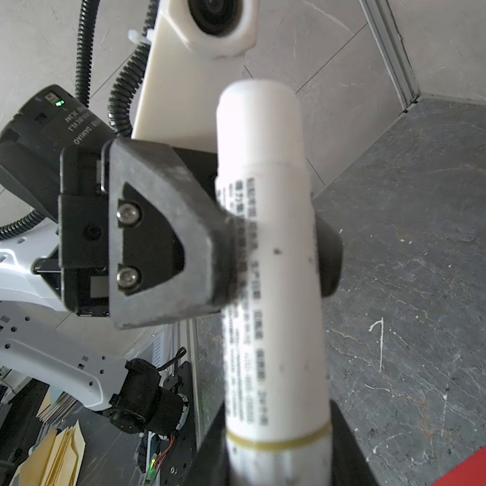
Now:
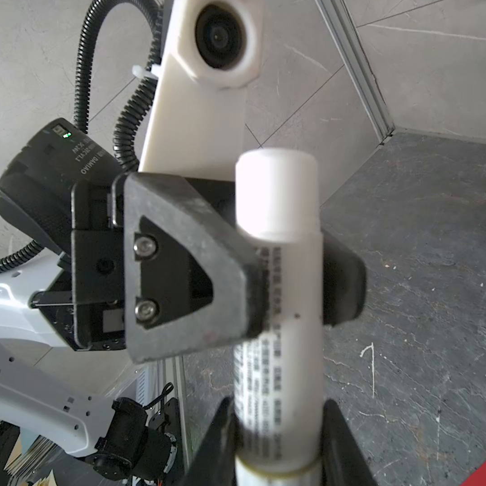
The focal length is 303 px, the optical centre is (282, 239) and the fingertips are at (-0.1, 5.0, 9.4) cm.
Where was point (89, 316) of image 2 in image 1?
[76, 281]
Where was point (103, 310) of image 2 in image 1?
[90, 276]
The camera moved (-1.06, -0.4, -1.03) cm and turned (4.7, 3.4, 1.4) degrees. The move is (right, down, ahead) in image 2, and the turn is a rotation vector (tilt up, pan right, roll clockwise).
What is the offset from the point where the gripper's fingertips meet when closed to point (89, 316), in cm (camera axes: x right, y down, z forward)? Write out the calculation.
Same point in image 1: (76, 281)
Lens distortion: small
With the camera's turn undone = (76, 281) rotated by (-4.7, -3.4, -1.4) degrees = (46, 315)
Shift in x = 46 - 89 = -43 px
Pixels from centre = 46 - 282 = -236 px
Depth = (focal length · move right - pixels from centre · move ahead) / shift = (303 · (-1.06) - (-236) · (-1.03)) / (-43) = (-321.18 - 243.08) / (-43) = -564.26 / (-43) = 13.1 cm
Right of the camera ≈ -8.3 cm
Down from the camera ≈ 3.1 cm
From the fingertips = (right, down, depth) - fingertips = (-8.3, 3.1, 13.1) - (-0.1, 5.0, 9.4) = (-8.2, -1.9, 3.7) cm
Is that point where the fingertips would close? no
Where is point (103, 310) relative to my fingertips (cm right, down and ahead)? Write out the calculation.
Same point in image 1: (90, 276)
Lens distortion: small
With the camera's turn undone = (90, 276) rotated by (-4.7, -3.4, -1.4) degrees = (62, 309)
Shift in x = 62 - 103 = -41 px
Pixels from centre = 62 - 282 = -220 px
Depth = (focal length · move right - pixels from centre · move ahead) / shift = (303 · (-1.06) - (-220) · (-1.03)) / (-41) = (-321.18 - 226.6) / (-41) = -547.78 / (-41) = 13.4 cm
Right of the camera ≈ -7.9 cm
Down from the camera ≈ 2.9 cm
From the fingertips = (right, down, depth) - fingertips = (-7.9, 2.9, 13.4) - (-0.1, 5.0, 9.4) = (-7.8, -2.1, 4.0) cm
Is that point where the fingertips would close? no
